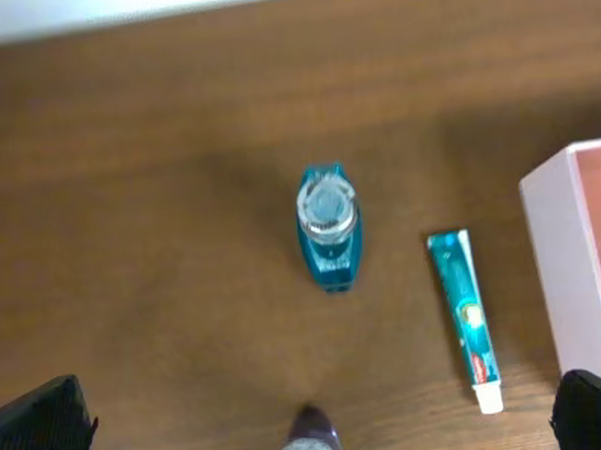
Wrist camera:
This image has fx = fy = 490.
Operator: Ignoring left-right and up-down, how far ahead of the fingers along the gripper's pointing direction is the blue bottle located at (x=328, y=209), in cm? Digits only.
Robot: 16
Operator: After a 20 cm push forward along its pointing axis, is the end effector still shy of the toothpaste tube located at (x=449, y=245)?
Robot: Yes.
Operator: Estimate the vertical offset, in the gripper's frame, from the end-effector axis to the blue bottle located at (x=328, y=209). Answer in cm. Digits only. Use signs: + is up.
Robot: -3
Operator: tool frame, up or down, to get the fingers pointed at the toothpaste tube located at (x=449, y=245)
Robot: down
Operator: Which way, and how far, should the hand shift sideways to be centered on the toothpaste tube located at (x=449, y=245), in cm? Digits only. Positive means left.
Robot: -10
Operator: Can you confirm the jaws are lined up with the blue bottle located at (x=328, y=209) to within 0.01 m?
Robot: No.
